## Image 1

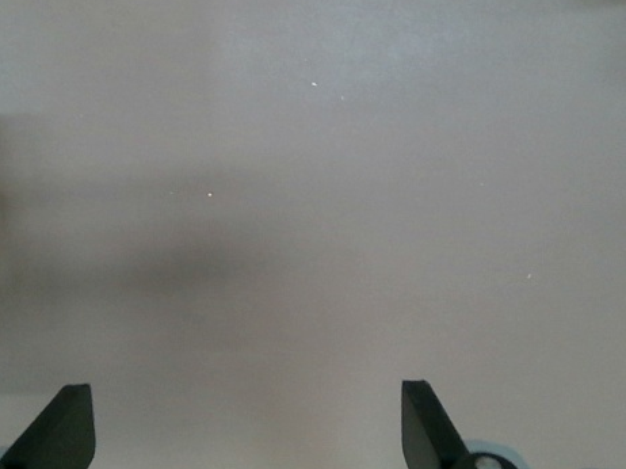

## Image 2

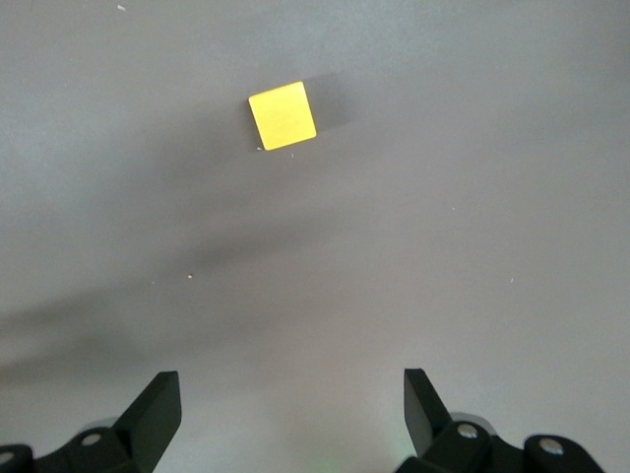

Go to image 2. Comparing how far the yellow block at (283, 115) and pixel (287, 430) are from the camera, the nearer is the yellow block at (283, 115).
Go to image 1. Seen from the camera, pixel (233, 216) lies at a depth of 613 millimeters.
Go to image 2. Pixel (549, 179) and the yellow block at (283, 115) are 305 millimeters apart.
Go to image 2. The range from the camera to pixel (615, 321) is 505 millimeters.
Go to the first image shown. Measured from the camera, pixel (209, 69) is 569 millimeters away.
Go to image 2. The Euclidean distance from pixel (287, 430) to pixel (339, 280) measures 264 millimeters.
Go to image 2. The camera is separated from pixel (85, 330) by 477 millimeters.
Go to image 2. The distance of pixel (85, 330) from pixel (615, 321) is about 692 millimeters.
